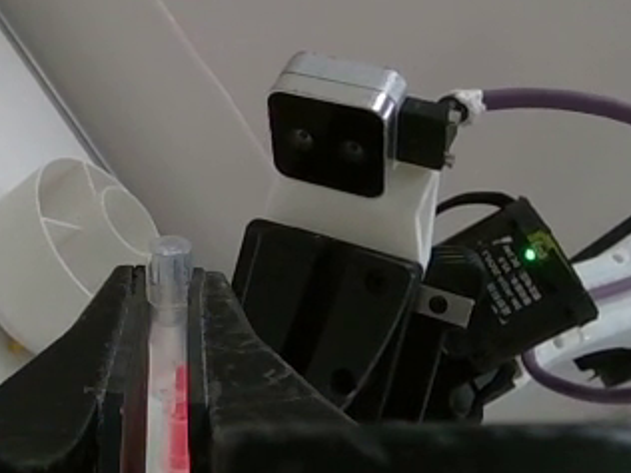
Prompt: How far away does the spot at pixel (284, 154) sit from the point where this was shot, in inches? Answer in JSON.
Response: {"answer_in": 10.4}

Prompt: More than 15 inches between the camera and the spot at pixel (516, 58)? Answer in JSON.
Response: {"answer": true}

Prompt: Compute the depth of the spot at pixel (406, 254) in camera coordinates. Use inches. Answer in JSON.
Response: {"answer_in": 10.2}

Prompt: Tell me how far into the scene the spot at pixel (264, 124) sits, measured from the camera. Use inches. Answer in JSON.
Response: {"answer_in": 33.7}

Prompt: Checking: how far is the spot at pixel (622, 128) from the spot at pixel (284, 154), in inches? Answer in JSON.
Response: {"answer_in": 24.2}

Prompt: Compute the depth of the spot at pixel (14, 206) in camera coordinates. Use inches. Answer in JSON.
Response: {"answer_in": 21.2}

